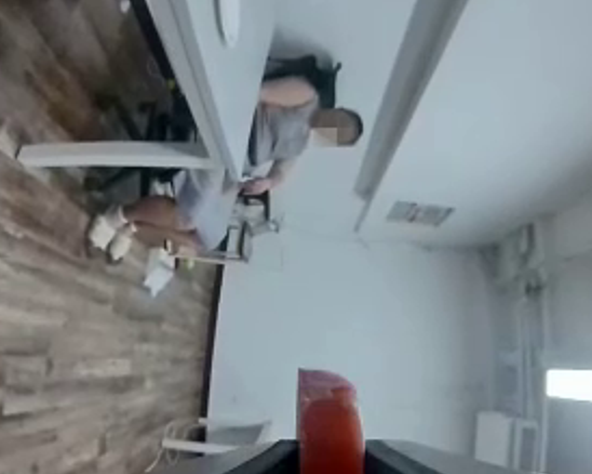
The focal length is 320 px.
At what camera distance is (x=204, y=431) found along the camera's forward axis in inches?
110.74

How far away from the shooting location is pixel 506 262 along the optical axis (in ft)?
10.06

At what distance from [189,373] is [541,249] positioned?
3365 mm

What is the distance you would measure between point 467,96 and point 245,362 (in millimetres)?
2876

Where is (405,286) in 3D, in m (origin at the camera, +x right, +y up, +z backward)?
(1.178, -0.523, -3.375)

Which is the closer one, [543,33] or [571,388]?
[543,33]

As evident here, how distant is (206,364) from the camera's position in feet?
10.05

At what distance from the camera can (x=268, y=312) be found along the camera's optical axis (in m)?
3.26

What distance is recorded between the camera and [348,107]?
1986 millimetres

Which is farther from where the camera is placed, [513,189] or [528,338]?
[528,338]

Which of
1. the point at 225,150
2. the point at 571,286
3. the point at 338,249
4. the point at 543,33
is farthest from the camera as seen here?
the point at 338,249

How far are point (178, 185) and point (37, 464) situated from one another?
1207 millimetres

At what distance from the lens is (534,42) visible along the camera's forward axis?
3.777 feet

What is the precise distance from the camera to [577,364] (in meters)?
1.92

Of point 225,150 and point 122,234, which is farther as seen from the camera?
point 122,234

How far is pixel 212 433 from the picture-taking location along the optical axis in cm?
280.5

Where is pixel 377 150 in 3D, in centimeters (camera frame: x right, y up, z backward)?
(58.4, 64.2, -234.7)

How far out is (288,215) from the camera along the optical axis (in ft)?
11.14

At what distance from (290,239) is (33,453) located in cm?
291.6

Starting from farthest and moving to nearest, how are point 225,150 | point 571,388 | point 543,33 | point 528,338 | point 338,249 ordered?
point 338,249, point 528,338, point 571,388, point 543,33, point 225,150

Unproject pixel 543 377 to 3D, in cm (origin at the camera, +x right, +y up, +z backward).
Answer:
(215.1, -116.9, -222.0)

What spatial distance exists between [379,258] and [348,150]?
1488mm

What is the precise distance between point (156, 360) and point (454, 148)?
7.926 feet
